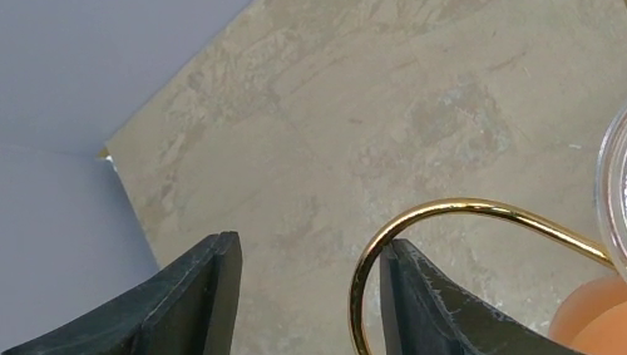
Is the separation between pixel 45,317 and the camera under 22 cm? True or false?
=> False
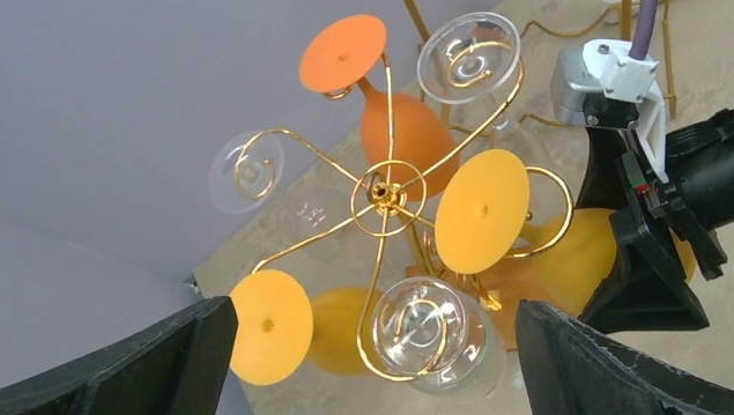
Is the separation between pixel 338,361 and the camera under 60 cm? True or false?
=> True
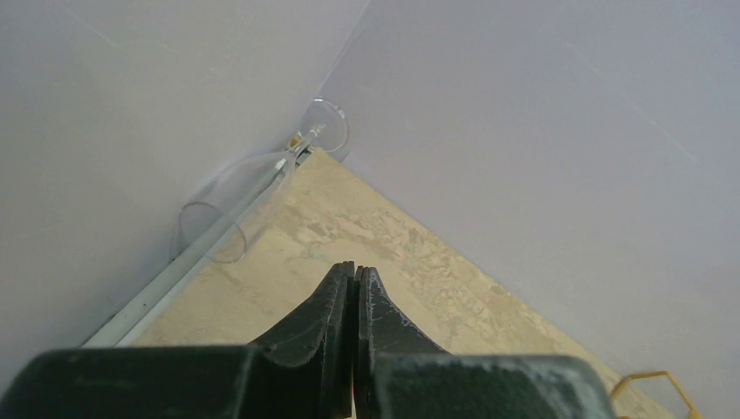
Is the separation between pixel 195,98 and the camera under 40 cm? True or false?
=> True
